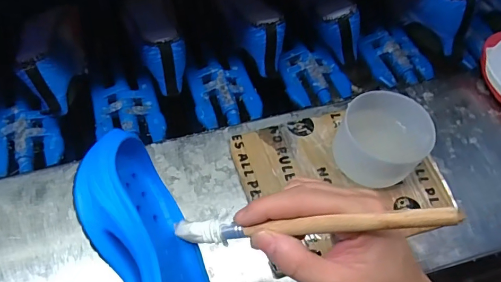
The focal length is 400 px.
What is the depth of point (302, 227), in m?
0.25
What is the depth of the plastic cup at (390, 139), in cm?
45.5
